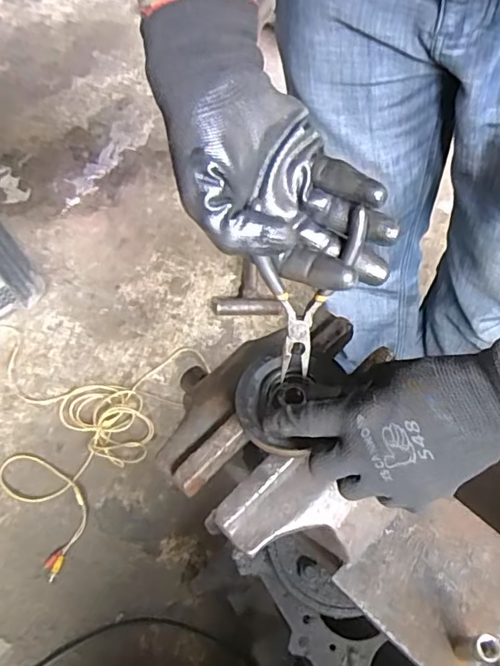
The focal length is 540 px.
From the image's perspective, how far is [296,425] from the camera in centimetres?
36.0

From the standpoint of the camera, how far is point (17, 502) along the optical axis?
987mm

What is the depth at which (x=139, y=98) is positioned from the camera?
151.5 centimetres

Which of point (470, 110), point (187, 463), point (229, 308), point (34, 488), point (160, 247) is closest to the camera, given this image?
point (187, 463)

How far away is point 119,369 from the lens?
1125 mm

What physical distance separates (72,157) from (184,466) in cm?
121.4

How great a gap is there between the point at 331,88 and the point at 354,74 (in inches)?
0.95

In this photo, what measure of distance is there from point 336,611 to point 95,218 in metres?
1.066

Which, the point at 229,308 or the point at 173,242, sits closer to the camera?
the point at 229,308

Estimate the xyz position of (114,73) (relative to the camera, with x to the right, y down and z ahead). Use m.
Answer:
(-0.360, -0.689, 1.593)

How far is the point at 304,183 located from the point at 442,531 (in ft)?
0.998

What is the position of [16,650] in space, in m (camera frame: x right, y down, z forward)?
(-0.380, 0.522, 0.851)

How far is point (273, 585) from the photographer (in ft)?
1.898

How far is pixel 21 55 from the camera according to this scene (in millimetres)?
1670

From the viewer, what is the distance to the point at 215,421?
43.6 centimetres

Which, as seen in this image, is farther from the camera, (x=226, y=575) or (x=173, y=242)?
(x=173, y=242)

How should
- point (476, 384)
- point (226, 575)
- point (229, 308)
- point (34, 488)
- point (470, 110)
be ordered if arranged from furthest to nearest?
point (229, 308), point (34, 488), point (226, 575), point (470, 110), point (476, 384)

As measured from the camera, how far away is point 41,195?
54.53 inches

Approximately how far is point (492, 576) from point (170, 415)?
0.734m

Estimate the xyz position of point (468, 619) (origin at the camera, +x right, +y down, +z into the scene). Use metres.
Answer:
(0.173, 0.228, 0.390)

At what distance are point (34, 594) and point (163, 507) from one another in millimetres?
254

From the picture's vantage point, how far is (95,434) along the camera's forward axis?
1.033m

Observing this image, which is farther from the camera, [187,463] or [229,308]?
[229,308]
